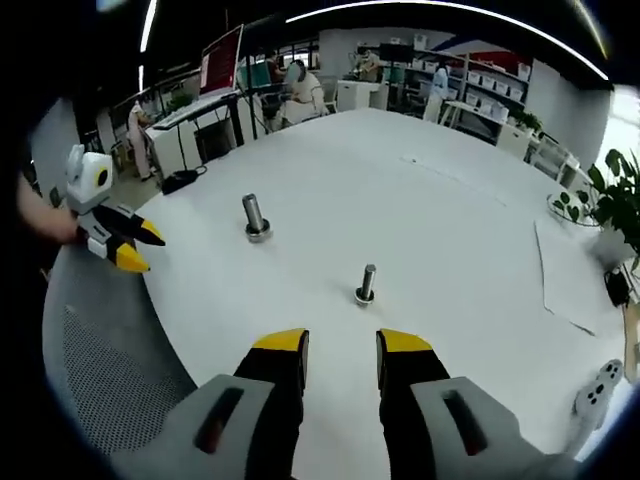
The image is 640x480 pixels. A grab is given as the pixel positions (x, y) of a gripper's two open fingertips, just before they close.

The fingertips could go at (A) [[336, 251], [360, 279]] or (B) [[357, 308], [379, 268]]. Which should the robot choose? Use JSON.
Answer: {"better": "B", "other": "finger_hits_object"}

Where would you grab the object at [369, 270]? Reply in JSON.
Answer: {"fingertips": [[352, 272], [381, 302]]}

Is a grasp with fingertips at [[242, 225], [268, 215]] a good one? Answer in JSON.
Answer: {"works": true}

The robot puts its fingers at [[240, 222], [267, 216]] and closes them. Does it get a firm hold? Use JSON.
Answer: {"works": true}

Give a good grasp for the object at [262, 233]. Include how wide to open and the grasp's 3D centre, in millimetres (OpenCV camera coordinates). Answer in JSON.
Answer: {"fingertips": [[239, 221], [268, 209]], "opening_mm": 43, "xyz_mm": [-109, -32, 272]}

